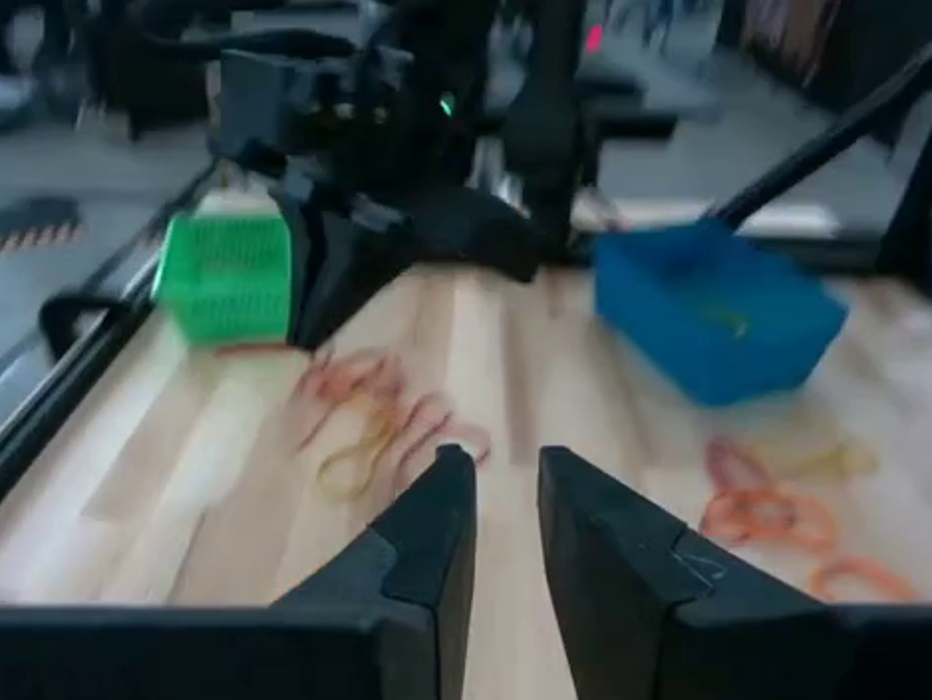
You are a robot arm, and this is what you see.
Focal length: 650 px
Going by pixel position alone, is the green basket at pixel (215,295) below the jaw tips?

no

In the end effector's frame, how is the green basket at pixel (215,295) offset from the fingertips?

left 195 millimetres, then down 70 millimetres, then forward 396 millimetres

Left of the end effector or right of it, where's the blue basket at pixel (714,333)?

right

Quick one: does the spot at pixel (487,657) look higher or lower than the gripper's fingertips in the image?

lower

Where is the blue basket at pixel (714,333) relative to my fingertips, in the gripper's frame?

right 170 millimetres, then down 77 millimetres, then forward 324 millimetres

